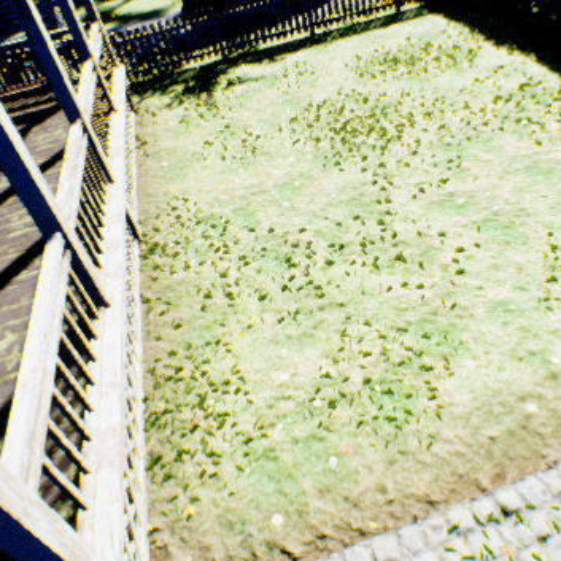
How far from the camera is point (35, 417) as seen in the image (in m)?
3.31

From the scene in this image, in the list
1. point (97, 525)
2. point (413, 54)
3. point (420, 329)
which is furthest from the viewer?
point (413, 54)

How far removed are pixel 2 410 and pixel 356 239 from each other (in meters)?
4.40

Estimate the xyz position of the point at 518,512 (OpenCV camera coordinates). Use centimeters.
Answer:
(189, 179, 421)

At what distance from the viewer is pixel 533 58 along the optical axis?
9.44 metres

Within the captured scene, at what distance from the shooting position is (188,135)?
1010 centimetres

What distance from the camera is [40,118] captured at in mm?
9606

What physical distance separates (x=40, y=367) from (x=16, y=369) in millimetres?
1743

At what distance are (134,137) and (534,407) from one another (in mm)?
8794

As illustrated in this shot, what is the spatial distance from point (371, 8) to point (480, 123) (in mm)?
6729

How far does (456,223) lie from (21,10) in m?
5.83

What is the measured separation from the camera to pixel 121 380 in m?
4.58

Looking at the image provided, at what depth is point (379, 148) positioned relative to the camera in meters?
8.37

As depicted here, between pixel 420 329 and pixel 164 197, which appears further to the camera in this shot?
pixel 164 197

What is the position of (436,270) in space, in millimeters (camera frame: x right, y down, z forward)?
(1911, -148, 6159)

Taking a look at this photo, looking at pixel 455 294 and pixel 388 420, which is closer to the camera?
pixel 388 420

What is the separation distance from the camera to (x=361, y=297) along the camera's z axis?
240 inches

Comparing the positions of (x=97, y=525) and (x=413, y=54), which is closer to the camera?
(x=97, y=525)

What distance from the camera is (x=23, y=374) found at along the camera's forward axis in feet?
11.3

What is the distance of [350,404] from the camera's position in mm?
5134

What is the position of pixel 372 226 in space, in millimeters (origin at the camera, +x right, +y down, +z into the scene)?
(1294, -786, 6981)

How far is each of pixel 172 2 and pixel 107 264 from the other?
17.0 m

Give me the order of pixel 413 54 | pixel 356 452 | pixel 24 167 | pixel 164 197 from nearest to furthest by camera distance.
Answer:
pixel 24 167
pixel 356 452
pixel 164 197
pixel 413 54
